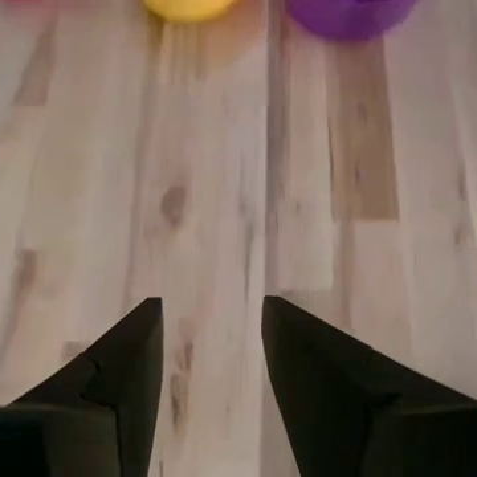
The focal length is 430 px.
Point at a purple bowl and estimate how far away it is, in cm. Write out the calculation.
Location: (338, 19)
Edge pixels: (297, 20), (402, 20)
Size in the image = 402 - 297 = 105 px
Actual size ~ 7.8 cm
Distance from the camera = focal length * actual size / size in the image = 430 * 7.8 / 105 = 31.9 cm
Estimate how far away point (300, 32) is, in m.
0.351
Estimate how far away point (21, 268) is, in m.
0.316
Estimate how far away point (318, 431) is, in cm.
7.4
